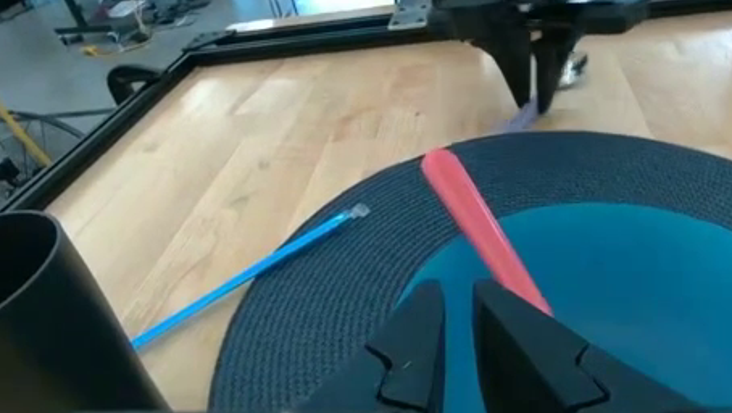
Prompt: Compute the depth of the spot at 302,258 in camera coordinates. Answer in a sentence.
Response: I'd estimate 35.9 cm.

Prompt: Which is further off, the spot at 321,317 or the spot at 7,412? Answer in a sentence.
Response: My answer is the spot at 321,317.

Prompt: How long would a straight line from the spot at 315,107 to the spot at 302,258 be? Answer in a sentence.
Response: My estimate is 24.5 cm.

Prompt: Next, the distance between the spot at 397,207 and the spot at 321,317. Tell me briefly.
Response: roughly 10.8 cm

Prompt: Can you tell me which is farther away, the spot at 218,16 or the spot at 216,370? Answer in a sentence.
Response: The more distant is the spot at 218,16.

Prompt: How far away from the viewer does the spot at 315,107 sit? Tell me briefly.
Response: About 56.0 cm.

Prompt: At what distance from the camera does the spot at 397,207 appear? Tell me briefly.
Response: 38.4 cm.

